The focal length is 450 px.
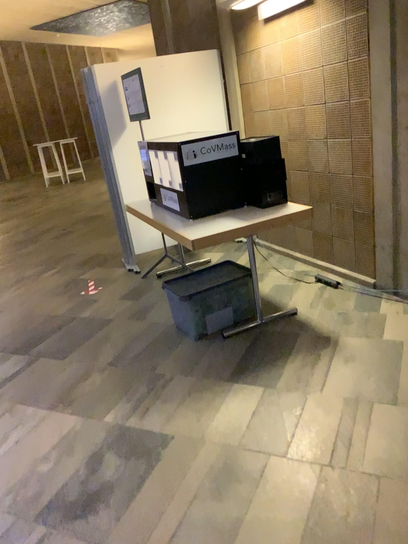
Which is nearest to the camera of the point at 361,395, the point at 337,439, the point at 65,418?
the point at 337,439

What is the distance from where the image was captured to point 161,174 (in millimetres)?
3418

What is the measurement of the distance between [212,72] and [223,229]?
2.45m

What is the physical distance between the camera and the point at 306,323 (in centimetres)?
298

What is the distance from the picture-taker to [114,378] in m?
2.68

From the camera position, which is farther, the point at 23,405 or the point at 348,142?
the point at 348,142

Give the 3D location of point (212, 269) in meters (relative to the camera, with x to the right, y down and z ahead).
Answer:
(0.07, 0.03, 3.25)

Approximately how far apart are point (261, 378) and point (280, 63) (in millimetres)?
2524

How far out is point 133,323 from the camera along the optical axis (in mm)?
3383

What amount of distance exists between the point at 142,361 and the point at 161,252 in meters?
1.91

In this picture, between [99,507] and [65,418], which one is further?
[65,418]

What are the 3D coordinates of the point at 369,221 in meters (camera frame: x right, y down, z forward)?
(1.17, -0.32, 3.16)

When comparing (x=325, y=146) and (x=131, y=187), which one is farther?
(x=131, y=187)

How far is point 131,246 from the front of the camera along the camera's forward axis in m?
4.63

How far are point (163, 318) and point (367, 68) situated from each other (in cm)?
218

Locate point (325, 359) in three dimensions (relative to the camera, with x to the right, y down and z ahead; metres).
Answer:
(0.69, 0.53, 2.54)

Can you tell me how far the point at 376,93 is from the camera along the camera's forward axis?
2.79 metres

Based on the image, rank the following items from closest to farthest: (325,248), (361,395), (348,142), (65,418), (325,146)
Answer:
1. (361,395)
2. (65,418)
3. (348,142)
4. (325,146)
5. (325,248)

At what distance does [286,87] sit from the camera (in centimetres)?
361

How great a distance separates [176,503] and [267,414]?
24.6 inches

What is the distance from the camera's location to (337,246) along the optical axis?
143 inches

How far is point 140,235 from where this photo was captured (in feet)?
15.3

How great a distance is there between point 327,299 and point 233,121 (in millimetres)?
2184
